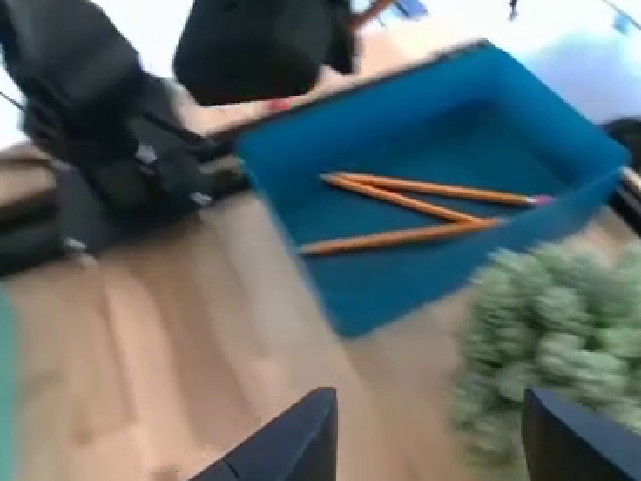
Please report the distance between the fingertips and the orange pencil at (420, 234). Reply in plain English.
Distance from the fingertips to the orange pencil at (420, 234): 36.5 centimetres.

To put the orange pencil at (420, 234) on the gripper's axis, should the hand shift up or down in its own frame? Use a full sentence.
It's down in the gripper's frame.

